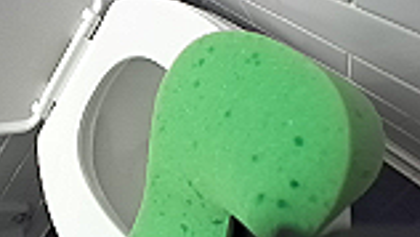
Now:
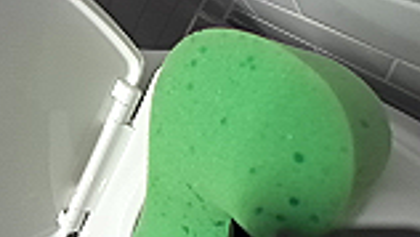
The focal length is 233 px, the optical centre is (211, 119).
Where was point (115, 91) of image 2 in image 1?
[84, 16]
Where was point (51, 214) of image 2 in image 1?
[27, 102]
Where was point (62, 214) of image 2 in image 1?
[36, 104]
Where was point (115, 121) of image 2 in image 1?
[80, 35]
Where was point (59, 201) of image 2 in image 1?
[34, 92]
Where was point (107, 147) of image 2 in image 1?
[73, 53]
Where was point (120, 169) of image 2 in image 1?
[80, 69]
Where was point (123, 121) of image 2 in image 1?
[86, 35]
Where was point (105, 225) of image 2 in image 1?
[64, 110]
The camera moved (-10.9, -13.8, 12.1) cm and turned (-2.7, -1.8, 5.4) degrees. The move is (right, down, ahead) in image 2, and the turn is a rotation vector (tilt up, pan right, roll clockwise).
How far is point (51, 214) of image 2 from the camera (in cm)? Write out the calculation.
Match in image 1: (27, 102)
Lens distortion: small
Without the rotation = (27, 102) rotated by (2.7, 1.8, -5.4) degrees = (37, 108)
Shift in y = 108 - 214 = -106 px
Pixels from centre = 108 - 119 = -11 px
Depth = (focal length × move down - pixels from centre × move ahead) / shift = (233 × (-13.8) - (-11) × 12.1) / (-106) = (-3215.4 - (-133.1)) / (-106) = -3082.3 / (-106) = 29.1 cm
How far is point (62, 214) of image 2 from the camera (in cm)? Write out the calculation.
Match in image 1: (36, 104)
Lens distortion: small
Without the rotation = (36, 104) rotated by (2.7, 1.8, -5.4) degrees = (46, 109)
Shift in y = 109 - 214 = -105 px
Pixels from centre = 109 - 119 = -10 px
Depth = (focal length × move down - pixels from centre × move ahead) / shift = (233 × (-13.8) - (-10) × 12.1) / (-105) = (-3215.4 - (-121)) / (-105) = -3094.4 / (-105) = 29.5 cm
